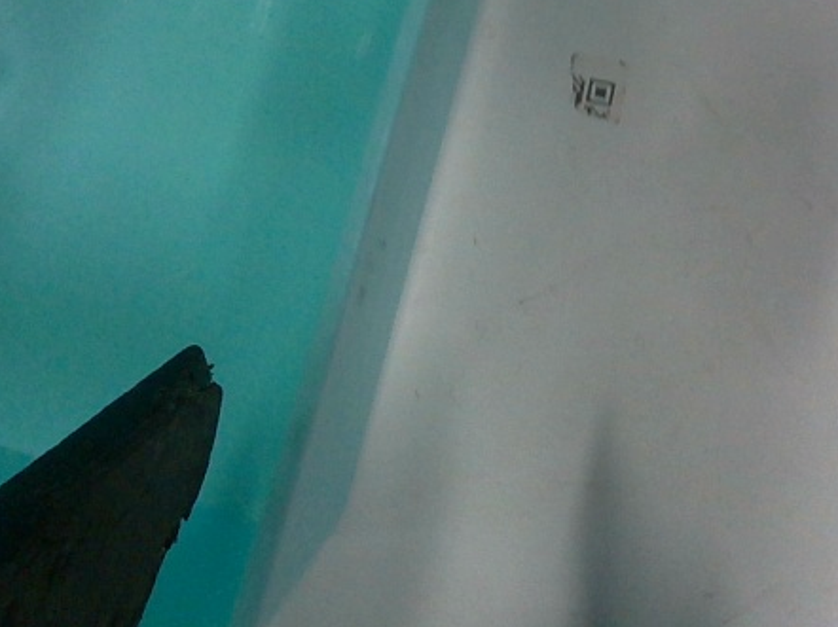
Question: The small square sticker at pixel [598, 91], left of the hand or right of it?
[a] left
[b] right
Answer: [b] right

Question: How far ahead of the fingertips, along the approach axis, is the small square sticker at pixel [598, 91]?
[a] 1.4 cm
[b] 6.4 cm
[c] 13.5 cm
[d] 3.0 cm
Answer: [c] 13.5 cm

